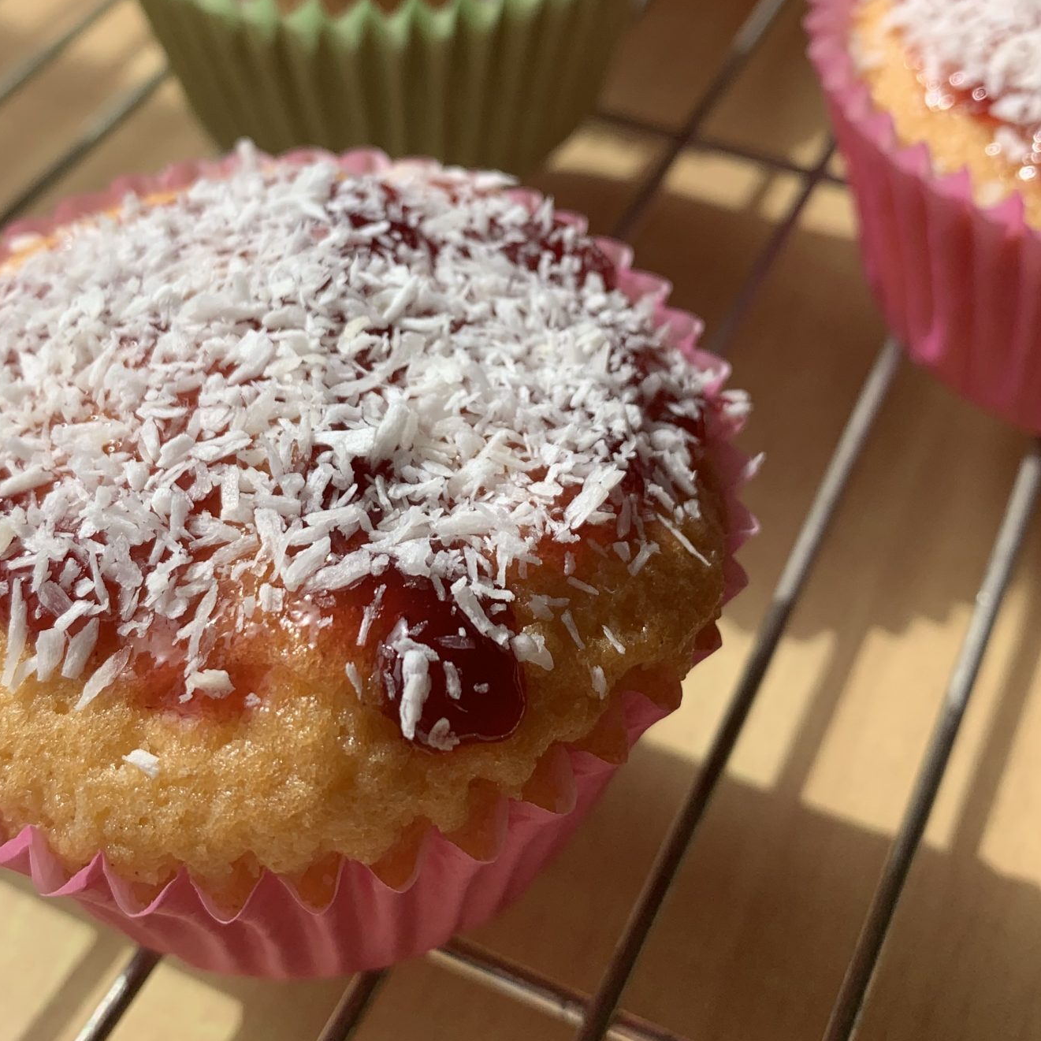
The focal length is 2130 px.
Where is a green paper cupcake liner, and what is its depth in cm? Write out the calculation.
Pixel: (406, 49)
Edges: (156, 33), (624, 13)
Apparent size = sqrt((624 - 156)**2 + (33 - 13)**2) = 468 px
Actual size ~ 5.2 cm
Distance from the camera = focal length * actual size / apparent size = 2130 * 5.2 / 468 = 23.7 cm
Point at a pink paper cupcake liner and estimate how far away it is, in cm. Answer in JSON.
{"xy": [184, 902], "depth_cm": 15.8}
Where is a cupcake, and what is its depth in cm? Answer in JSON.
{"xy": [269, 553], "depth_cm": 16.0}
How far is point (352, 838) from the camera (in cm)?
15.6
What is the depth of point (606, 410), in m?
0.168
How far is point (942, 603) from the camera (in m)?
0.206
